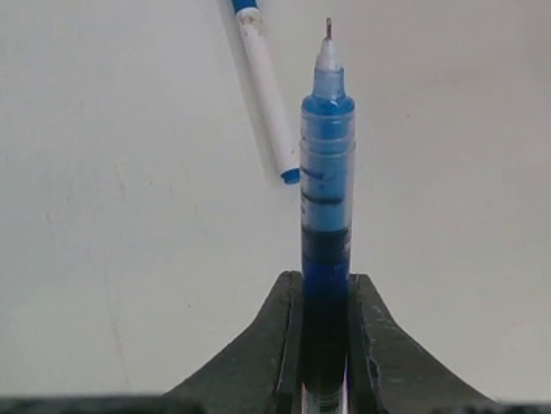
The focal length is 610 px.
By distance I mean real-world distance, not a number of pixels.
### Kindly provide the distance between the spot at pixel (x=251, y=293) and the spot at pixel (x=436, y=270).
110mm

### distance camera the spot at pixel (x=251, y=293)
361mm

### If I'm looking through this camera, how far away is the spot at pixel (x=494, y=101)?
361mm

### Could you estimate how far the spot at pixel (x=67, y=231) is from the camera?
382mm

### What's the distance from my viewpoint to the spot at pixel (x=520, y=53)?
364mm

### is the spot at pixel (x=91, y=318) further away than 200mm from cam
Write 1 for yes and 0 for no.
1

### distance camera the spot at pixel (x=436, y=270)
349mm

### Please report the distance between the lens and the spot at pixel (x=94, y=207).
383mm

